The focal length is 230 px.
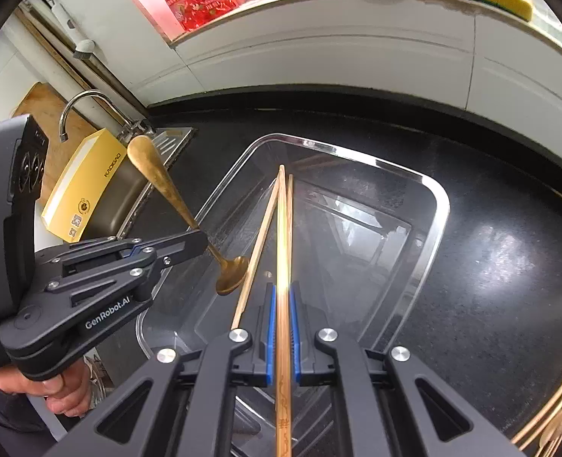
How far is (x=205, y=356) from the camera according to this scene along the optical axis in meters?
0.063

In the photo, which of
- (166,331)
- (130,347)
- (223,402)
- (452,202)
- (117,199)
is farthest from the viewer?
(117,199)

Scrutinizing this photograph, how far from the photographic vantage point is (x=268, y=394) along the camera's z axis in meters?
0.169

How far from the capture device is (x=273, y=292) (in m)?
0.111

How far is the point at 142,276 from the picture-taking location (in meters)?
0.097

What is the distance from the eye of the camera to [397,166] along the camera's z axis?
176mm

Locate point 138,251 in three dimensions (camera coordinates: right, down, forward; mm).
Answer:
(-92, 14, 130)

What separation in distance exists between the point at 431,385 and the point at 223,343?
0.069 meters

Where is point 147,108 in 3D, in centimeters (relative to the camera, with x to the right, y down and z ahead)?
(-41.3, -37.4, 56.4)

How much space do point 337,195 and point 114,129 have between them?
898 mm

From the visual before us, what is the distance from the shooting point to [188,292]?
9.47 inches

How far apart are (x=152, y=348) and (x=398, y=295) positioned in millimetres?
242

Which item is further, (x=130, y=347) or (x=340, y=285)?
(x=130, y=347)

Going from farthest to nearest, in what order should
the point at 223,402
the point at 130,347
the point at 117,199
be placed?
the point at 117,199
the point at 130,347
the point at 223,402

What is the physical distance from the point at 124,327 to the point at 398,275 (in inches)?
14.37

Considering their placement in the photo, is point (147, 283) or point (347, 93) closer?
point (147, 283)

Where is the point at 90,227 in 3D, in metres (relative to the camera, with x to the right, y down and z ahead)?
(-0.489, -0.005, 0.447)

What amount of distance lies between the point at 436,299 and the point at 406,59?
239 millimetres

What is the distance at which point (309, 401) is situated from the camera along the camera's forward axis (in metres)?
0.158

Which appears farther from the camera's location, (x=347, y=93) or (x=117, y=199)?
(x=117, y=199)

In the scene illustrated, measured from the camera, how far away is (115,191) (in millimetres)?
456

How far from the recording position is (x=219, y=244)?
0.252m

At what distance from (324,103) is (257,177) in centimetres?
14.6
